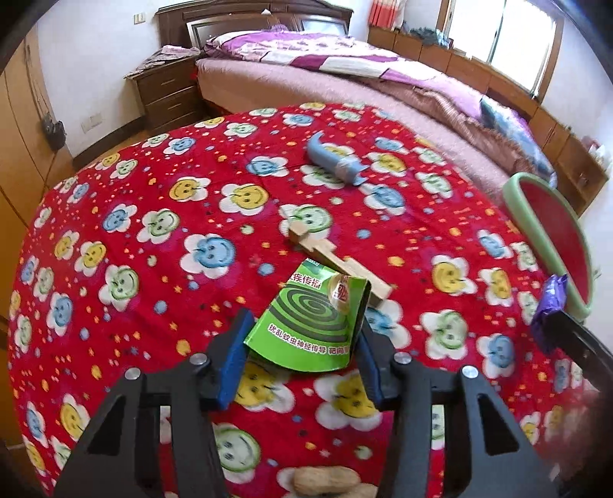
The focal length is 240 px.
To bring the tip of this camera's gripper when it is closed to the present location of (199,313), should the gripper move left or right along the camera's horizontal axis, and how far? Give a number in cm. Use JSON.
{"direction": "left", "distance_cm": 6.1}

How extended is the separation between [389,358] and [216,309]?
0.10m

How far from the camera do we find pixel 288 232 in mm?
158

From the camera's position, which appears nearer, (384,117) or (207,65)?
(384,117)

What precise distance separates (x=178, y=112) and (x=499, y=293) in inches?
69.63

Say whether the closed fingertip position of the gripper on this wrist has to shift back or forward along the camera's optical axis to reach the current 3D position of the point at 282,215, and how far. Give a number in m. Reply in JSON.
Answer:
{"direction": "forward", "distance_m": 0.040}

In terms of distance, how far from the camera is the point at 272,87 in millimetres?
774

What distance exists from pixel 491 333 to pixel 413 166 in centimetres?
18.1

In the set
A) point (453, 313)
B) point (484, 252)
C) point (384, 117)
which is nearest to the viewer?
point (453, 313)

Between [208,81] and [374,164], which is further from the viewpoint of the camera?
[208,81]

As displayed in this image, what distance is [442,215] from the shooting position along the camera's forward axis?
0.600 feet

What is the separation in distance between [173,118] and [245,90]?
700mm

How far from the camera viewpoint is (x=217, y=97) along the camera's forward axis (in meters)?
1.10

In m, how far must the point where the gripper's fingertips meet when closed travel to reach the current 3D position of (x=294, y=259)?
0.04

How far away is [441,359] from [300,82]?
935 mm

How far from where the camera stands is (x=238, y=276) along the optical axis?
141 millimetres

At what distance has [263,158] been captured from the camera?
211 mm

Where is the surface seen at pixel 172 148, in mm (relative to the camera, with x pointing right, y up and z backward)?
(-149, 120, -219)

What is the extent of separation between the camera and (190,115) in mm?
1295

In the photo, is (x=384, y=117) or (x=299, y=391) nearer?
(x=299, y=391)

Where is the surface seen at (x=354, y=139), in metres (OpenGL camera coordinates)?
(0.058, 0.130, -0.242)

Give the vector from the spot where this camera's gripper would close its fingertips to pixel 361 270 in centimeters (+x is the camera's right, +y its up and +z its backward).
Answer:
(3.5, 2.5, -0.7)

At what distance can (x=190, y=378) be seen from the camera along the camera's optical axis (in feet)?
0.21

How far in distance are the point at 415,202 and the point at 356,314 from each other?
5.33 inches

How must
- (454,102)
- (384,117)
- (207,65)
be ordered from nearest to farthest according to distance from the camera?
1. (384,117)
2. (454,102)
3. (207,65)

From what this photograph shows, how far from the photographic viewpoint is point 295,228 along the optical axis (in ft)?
0.51

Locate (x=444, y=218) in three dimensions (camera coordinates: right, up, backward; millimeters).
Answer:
(125, 31, -181)
